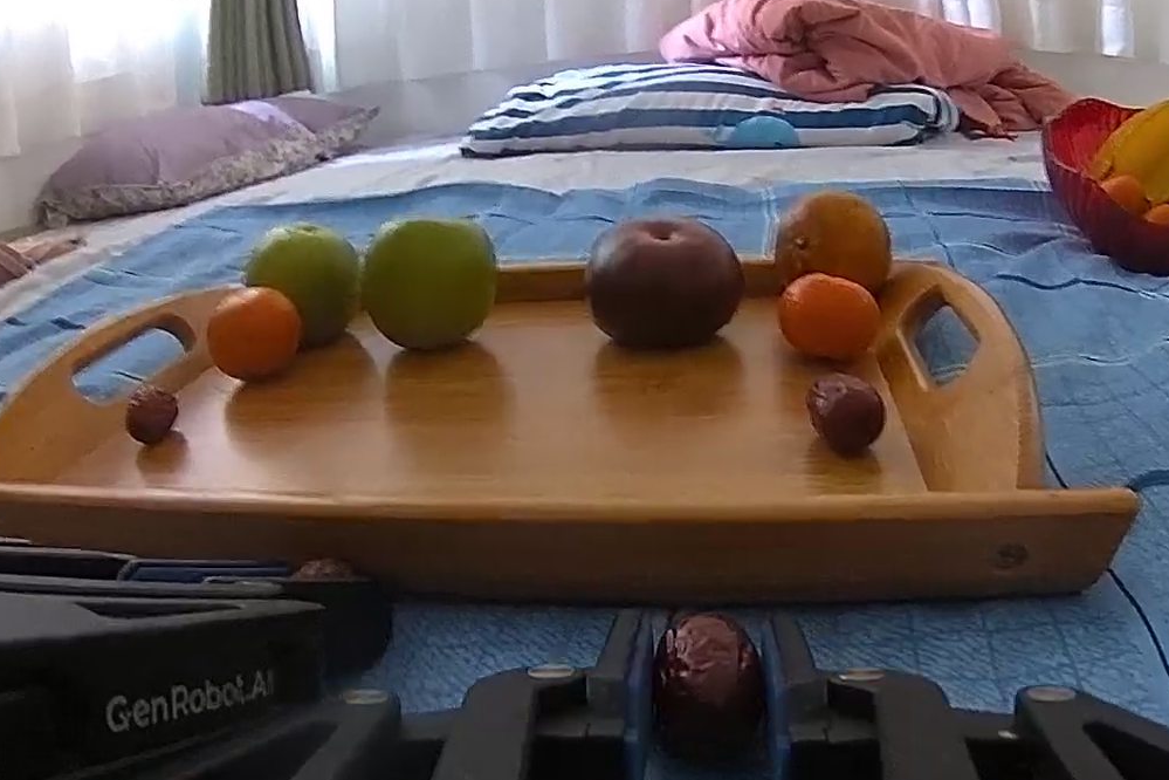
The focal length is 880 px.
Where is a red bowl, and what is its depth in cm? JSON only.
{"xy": [1078, 130], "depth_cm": 57.9}
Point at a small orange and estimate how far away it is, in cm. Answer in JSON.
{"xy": [252, 336], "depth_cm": 32.0}
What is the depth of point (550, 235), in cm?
57.3
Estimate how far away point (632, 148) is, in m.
1.211
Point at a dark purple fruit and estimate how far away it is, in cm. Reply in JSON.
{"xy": [707, 669], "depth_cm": 12.5}
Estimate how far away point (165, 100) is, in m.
1.396
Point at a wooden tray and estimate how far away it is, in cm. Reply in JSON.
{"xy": [531, 458], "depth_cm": 26.2}
